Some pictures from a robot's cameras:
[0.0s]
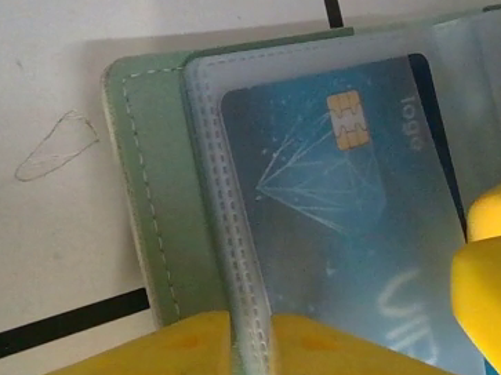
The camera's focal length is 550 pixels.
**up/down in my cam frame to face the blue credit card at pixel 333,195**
up

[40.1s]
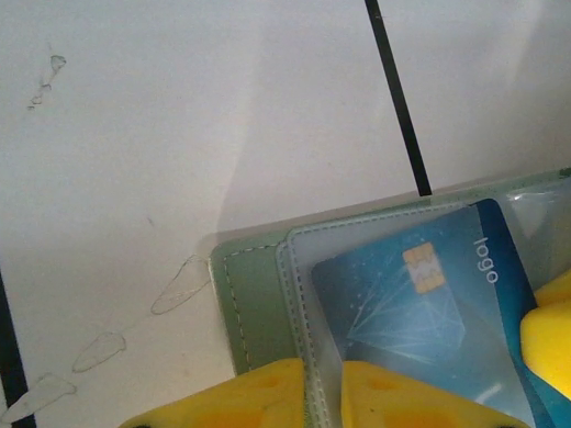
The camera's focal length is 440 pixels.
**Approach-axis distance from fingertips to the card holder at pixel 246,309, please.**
0.8cm

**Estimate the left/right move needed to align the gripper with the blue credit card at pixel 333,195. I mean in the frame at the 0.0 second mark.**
right 1.6cm

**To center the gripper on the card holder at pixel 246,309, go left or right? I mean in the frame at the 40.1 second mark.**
left

